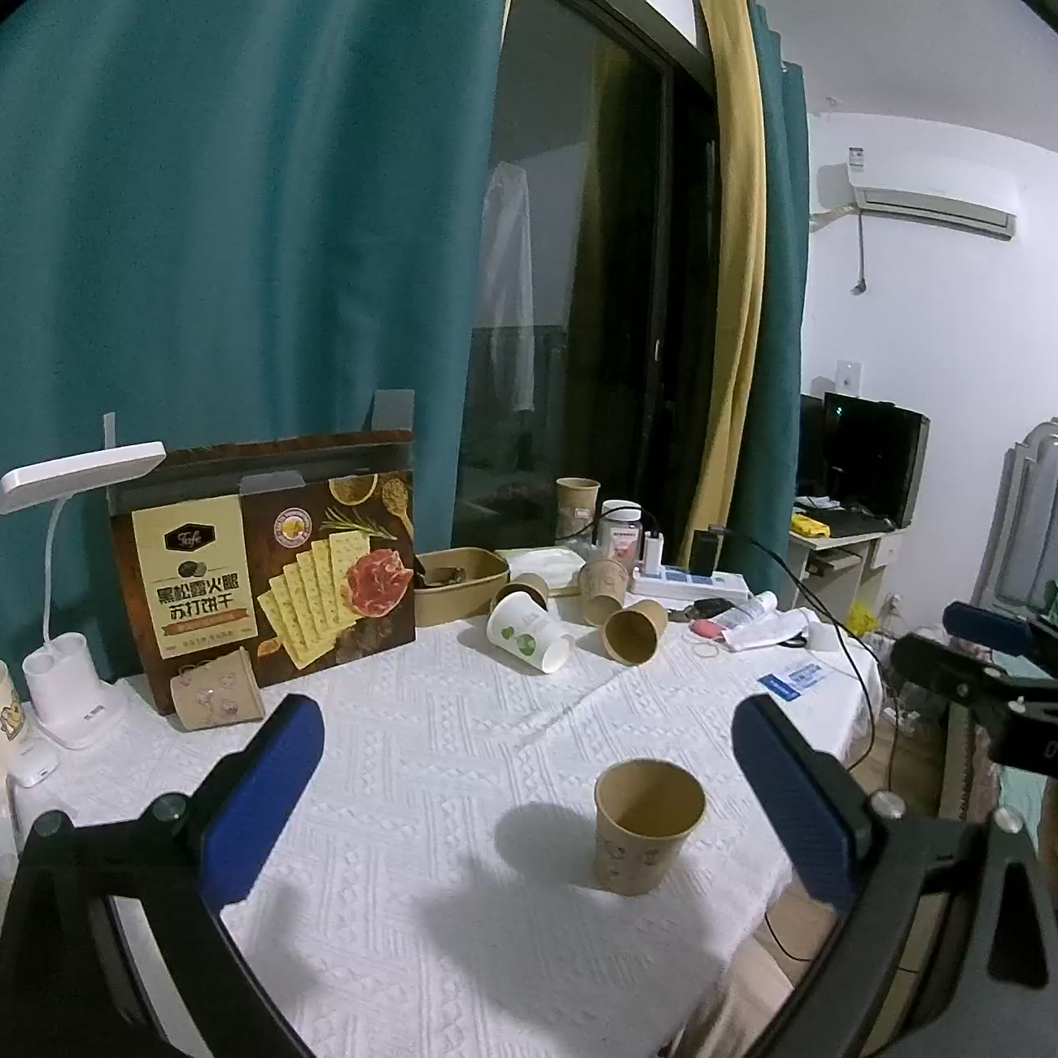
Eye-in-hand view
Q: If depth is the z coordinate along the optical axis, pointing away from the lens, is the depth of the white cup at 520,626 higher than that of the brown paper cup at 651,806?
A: yes
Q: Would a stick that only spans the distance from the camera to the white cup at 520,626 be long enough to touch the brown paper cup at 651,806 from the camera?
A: yes
